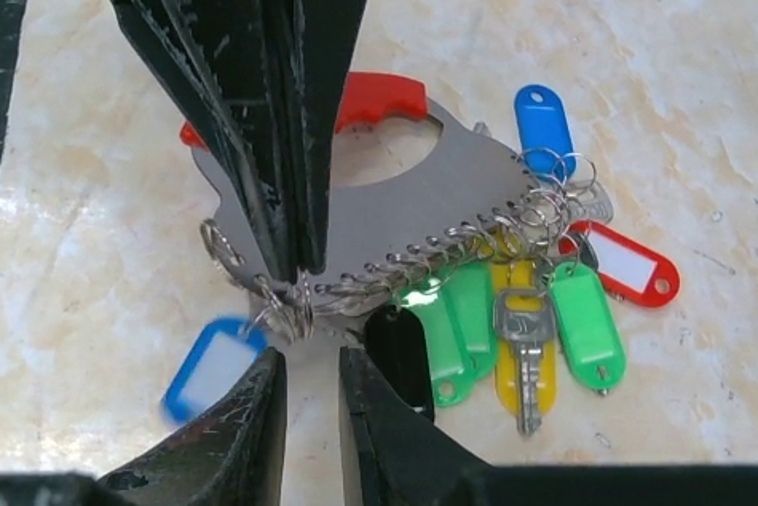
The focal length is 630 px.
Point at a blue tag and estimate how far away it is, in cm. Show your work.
Location: (206, 374)
Edges: (167, 415), (248, 322)
Apparent size = sqrt((248 - 167)^2 + (415 - 322)^2) = 123 px
Physical size ≈ 4.0 cm
Distance from the camera = focal length * physical size / apparent size = 630 * 4.0 / 123 = 20.5 cm
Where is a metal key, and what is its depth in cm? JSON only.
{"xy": [524, 339], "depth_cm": 22.8}
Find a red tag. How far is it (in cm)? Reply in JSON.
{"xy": [627, 275], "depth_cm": 24.5}
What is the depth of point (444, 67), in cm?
27.4
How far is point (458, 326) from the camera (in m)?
0.226
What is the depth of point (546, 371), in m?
0.230
